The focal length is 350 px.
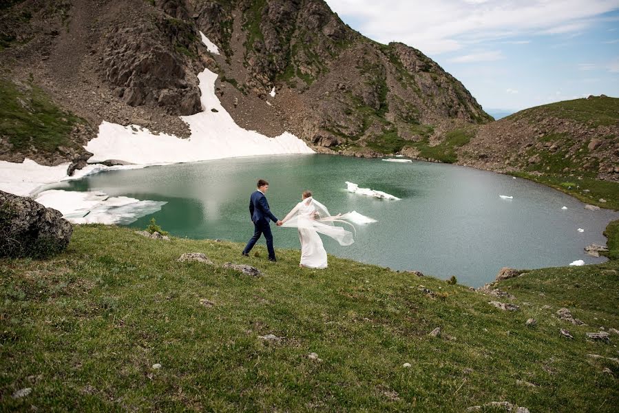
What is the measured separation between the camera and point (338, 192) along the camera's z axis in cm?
7400

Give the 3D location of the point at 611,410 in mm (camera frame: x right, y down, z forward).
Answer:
(8680, 5876, 10055)

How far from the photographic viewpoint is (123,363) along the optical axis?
8648mm

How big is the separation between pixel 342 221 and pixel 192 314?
532 inches

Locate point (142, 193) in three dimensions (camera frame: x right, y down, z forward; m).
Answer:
(-32.28, -2.47, 67.69)

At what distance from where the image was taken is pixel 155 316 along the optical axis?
11328mm

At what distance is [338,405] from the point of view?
861 centimetres

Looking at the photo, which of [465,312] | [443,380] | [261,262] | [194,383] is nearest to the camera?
[194,383]

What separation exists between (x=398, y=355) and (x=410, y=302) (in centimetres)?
631

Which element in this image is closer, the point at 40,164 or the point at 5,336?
the point at 5,336

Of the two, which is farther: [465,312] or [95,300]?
[465,312]

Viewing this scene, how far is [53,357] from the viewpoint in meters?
8.21

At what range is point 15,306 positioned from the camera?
9.95 m

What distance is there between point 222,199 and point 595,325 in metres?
55.8

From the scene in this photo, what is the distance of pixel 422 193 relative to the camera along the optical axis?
245 ft

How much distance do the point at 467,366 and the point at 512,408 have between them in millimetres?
2563

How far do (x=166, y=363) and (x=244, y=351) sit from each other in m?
2.16

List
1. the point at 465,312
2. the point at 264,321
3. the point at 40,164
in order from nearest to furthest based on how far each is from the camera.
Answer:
the point at 264,321
the point at 465,312
the point at 40,164

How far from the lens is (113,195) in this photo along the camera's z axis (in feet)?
212

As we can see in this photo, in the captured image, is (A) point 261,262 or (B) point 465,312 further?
(A) point 261,262

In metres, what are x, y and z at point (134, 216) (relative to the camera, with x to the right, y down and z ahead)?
(-26.60, 1.52, 53.12)

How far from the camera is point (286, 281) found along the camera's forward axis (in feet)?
58.4

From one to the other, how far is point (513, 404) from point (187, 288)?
38.6 ft
